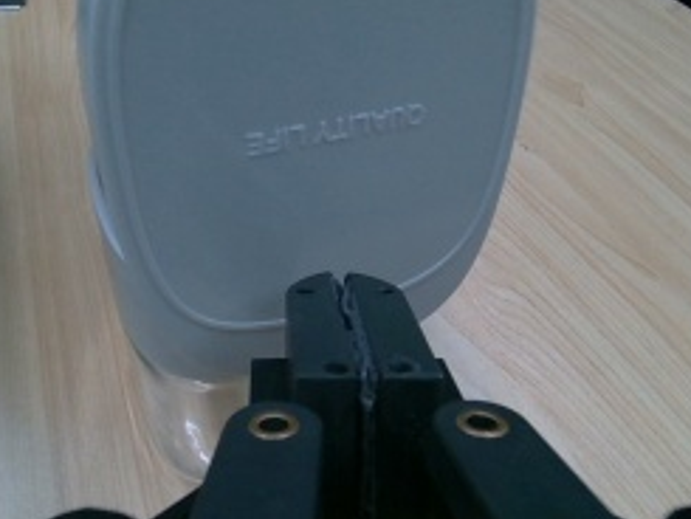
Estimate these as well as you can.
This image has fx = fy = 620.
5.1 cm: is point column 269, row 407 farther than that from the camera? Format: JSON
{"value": true}

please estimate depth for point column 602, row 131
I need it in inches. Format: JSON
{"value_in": 15.4}

